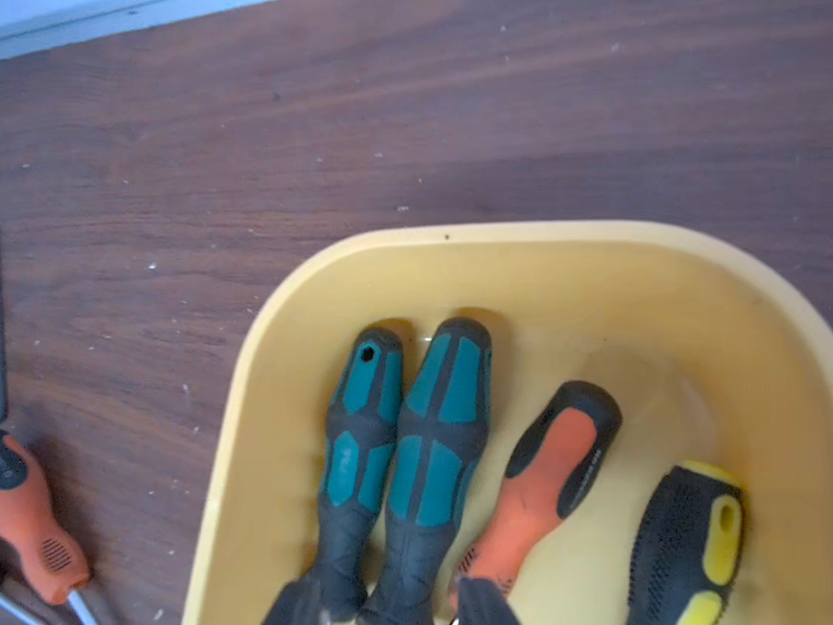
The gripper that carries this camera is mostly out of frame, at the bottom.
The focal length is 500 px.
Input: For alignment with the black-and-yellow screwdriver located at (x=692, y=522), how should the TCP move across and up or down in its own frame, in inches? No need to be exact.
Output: Right 3 inches / down 1 inch
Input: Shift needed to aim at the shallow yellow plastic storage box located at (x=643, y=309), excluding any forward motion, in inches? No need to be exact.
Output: Right 3 inches / up 1 inch
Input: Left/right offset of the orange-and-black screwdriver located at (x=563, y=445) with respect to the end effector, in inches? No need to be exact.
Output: Right 2 inches
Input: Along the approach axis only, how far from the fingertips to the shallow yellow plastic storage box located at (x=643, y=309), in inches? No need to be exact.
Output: 3 inches
